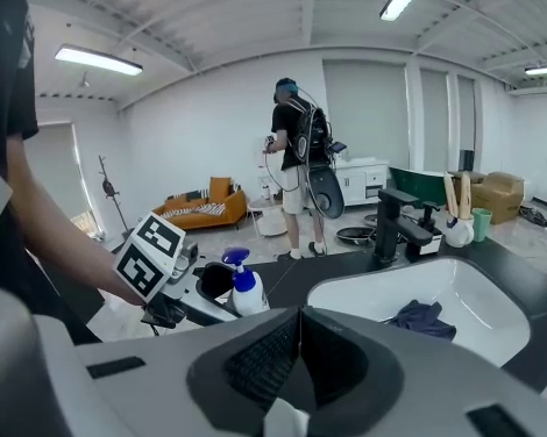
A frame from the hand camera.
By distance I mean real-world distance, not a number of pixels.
- pixel <278, 63> / pixel <402, 171> distance: 8.6 ft
- depth at pixel <278, 63>: 7.5 ft
- pixel <255, 201> observed depth: 8.3 ft
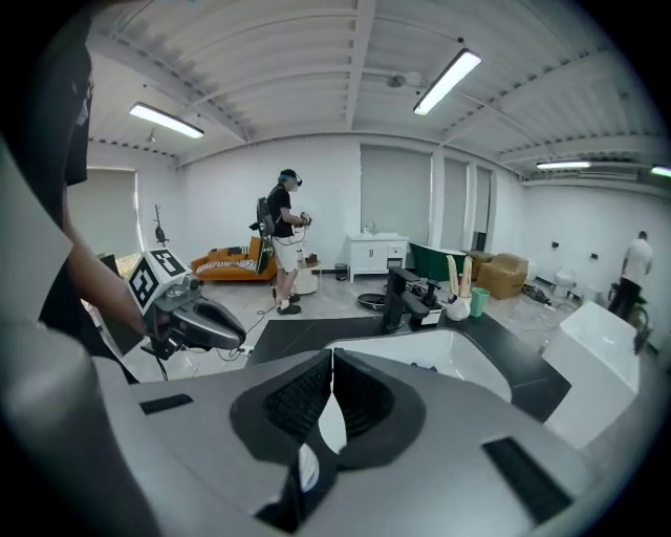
- pixel <288, 282> / pixel <462, 191> distance: 13.3 ft
- depth at pixel <295, 305>: 6.6 ft
- pixel <462, 191> observed depth: 9.1 ft
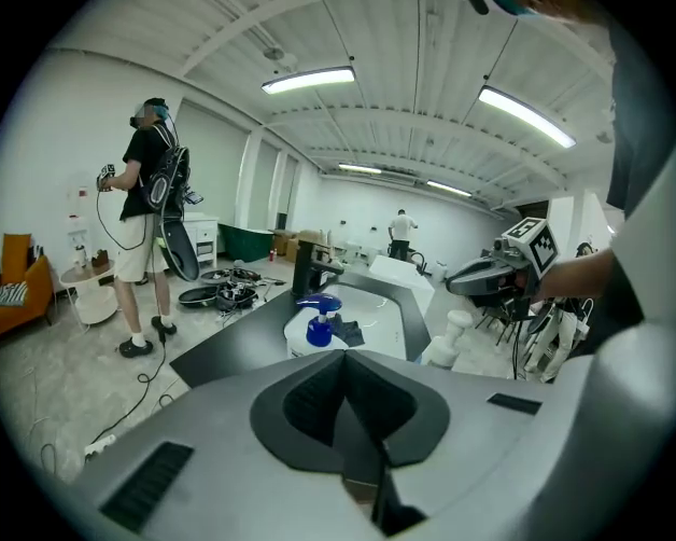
- pixel <221, 197> / pixel <422, 230> distance: 16.6 ft
- depth at pixel <438, 237>: 14.2 ft
- pixel <287, 267> observed depth: 10.0 ft
